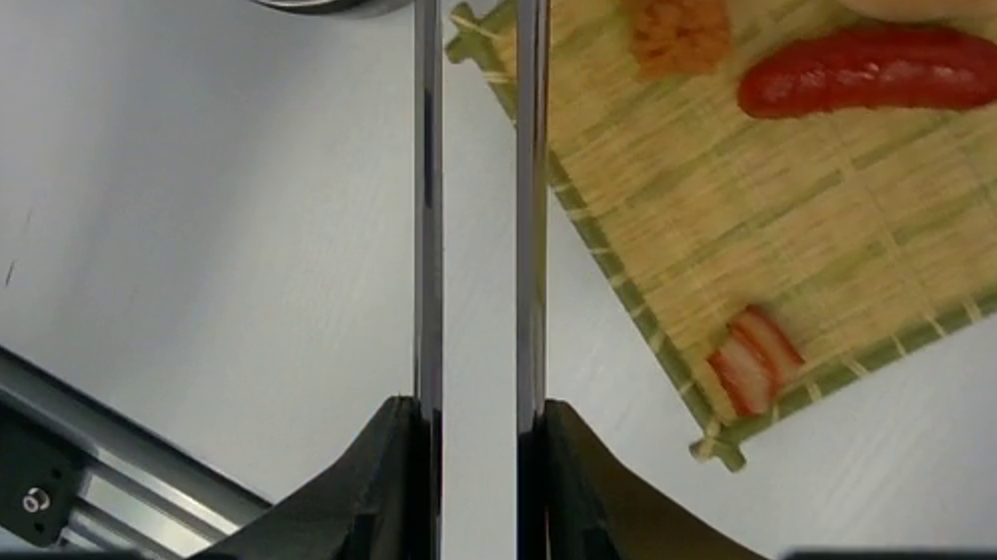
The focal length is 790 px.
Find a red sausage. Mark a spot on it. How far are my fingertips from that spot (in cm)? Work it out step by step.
Where the fingertips would meet: at (479, 414), depth ≈ 14.9 cm
Red sausage: at (941, 69), depth ≈ 27.7 cm
Ahead = object depth - fingertip depth = 27.7 - 14.9 = 12.8 cm
Right of the fingertips ≈ 16.3 cm
Down from the fingertips ≈ -10.6 cm
Total distance = sqrt(ahead^2 + right^2 + down^2) = sqrt(12.8^2 + 16.3^2 + (-10.6)^2) = 23.3 cm
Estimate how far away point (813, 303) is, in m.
0.328
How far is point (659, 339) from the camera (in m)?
0.339
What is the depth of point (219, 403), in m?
0.409
